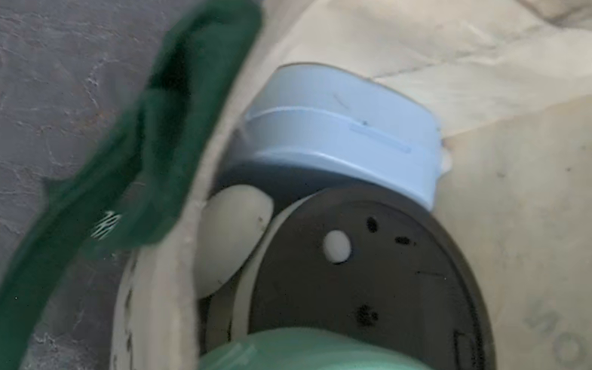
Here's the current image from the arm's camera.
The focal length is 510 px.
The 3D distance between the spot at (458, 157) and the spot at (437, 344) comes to 85 millimeters.
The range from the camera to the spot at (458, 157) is 252 millimeters.
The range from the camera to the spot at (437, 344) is 202 millimeters.
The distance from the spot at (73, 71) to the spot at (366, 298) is 213 millimeters.
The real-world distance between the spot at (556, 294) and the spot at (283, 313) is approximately 105 millimeters.
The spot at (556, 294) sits 218 millimeters from the camera.
